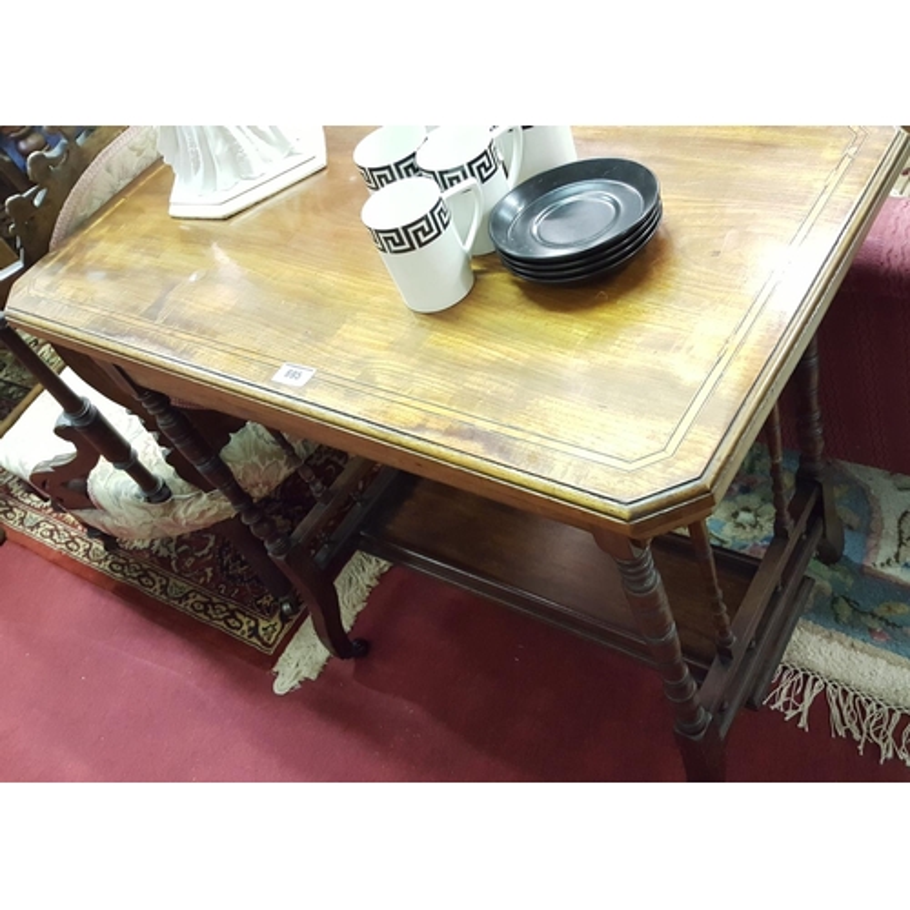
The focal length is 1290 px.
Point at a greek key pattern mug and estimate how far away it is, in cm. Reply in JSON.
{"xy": [414, 232], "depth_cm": 102.0}
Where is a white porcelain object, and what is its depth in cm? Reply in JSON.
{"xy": [235, 164], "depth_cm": 128.8}
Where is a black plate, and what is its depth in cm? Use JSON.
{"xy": [574, 208], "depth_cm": 107.8}
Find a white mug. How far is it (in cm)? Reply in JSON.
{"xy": [424, 241], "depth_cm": 102.7}
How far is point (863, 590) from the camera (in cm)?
145.2
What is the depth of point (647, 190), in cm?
106.0
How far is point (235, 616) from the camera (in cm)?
172.6
